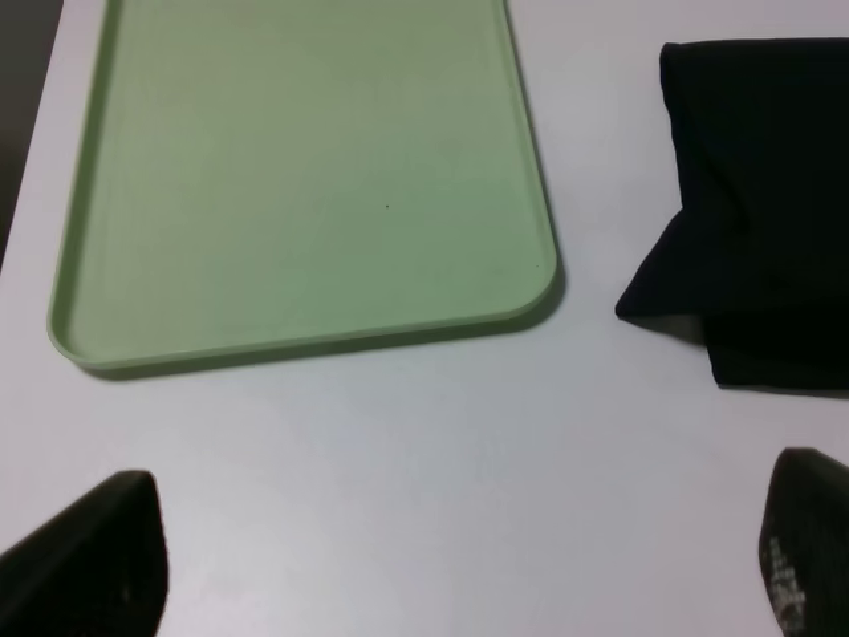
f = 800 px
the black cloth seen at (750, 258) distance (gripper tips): 0.30 m.
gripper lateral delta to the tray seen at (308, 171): Left: 0.07 m.
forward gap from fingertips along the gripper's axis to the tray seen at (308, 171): 0.36 m.
